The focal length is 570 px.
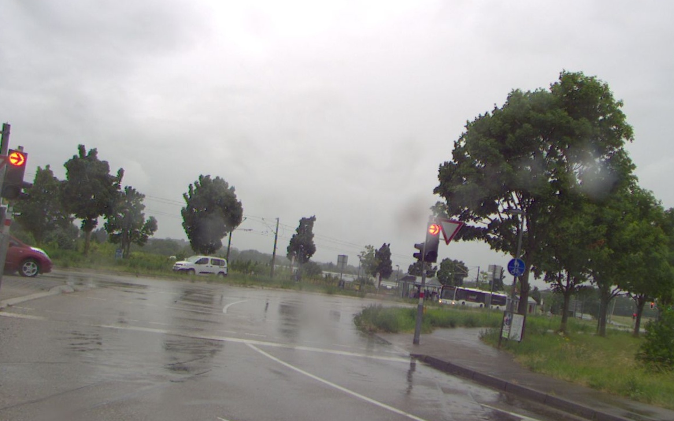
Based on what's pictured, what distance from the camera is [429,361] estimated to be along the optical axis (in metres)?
13.1

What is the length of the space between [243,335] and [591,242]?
19729 millimetres

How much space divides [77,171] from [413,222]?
3736 cm

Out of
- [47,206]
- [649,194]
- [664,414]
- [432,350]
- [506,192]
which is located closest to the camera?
[664,414]

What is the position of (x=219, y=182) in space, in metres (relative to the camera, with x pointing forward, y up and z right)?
(54.40, 2.44, -10.96)

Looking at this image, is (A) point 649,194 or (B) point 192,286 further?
(A) point 649,194

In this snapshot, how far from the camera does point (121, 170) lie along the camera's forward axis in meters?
48.8

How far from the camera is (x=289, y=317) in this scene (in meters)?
19.8

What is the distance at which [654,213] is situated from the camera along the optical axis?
34039mm

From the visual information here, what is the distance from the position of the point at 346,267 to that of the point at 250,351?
183 ft

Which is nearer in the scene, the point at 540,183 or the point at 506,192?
the point at 540,183

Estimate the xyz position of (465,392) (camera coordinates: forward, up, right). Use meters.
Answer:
(9.44, -3.01, 2.21)

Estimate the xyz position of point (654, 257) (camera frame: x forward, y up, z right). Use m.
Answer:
(32.44, -2.64, 18.50)

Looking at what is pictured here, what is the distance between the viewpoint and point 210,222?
53.2 m

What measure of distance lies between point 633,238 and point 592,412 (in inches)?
818

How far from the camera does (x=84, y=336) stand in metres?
9.74

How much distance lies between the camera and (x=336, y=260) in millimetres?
67035

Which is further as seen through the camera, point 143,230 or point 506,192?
point 143,230

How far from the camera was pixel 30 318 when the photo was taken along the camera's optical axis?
1097 centimetres

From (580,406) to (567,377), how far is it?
3367 millimetres

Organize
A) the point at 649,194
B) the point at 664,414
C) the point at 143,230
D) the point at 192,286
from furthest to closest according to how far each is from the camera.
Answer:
the point at 143,230 > the point at 649,194 > the point at 192,286 > the point at 664,414

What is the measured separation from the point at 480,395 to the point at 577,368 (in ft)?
16.5

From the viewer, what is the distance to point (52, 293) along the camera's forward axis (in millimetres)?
15893
